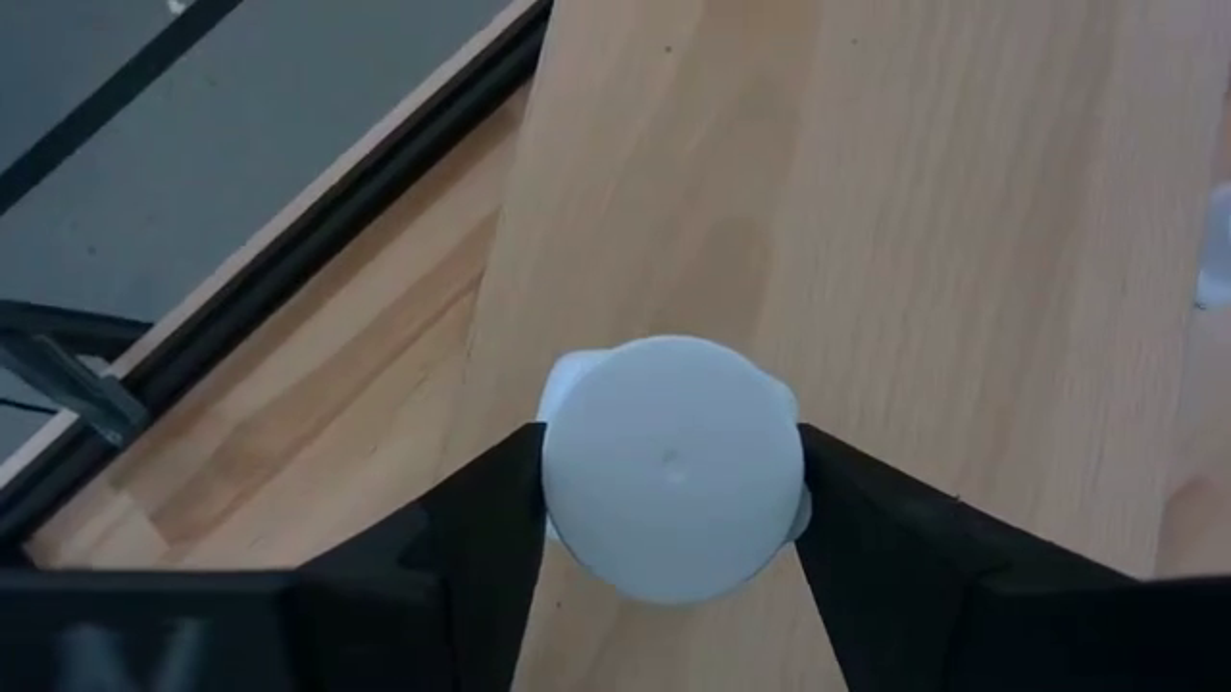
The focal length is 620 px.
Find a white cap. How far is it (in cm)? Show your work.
Position in the image: (674, 450)
Opposite edges: (669, 336), (677, 602)
Size in pixels = √((677 − 669)² + (602 − 336)²) = 266 px
Physical size ≈ 3.8 cm
Depth = focal length × physical size ÷ size in pixels = 620 × 3.8 ÷ 266 = 8.9 cm
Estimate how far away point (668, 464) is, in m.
0.089
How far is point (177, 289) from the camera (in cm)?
122.7
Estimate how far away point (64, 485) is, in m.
0.322
